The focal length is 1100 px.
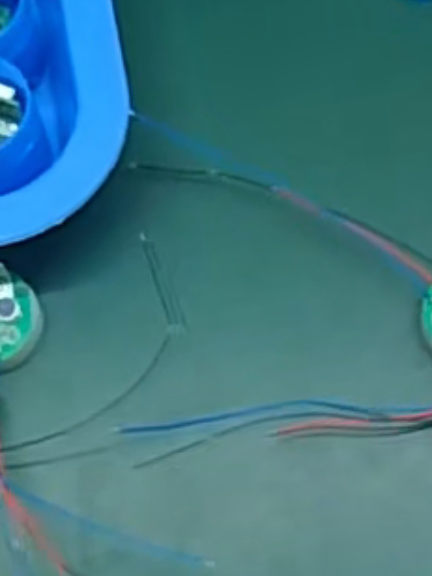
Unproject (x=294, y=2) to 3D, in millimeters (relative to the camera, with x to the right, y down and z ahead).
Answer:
(22, -80, 310)

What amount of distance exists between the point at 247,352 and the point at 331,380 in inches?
0.89

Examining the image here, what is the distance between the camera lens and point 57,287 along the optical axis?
0.920ft

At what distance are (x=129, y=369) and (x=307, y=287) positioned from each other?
0.165 ft

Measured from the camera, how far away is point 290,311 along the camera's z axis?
0.281m

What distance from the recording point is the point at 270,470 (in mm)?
264

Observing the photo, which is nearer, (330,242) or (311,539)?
(311,539)

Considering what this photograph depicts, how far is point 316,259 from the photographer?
28.5 centimetres

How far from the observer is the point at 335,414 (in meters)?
0.270

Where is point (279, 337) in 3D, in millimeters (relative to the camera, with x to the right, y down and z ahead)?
(16, 13, 279)

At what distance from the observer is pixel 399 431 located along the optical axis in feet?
0.872

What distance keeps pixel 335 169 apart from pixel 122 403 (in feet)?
0.280

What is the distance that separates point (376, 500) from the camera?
10.20 inches

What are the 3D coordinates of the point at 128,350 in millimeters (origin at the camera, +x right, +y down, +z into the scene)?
(-22, 16, 277)

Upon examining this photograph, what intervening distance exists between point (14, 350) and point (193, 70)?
94mm

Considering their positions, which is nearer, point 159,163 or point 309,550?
point 309,550

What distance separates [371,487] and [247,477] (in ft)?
0.097

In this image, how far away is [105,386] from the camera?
272 millimetres

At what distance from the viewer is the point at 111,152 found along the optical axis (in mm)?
266

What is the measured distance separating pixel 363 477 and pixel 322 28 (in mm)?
126
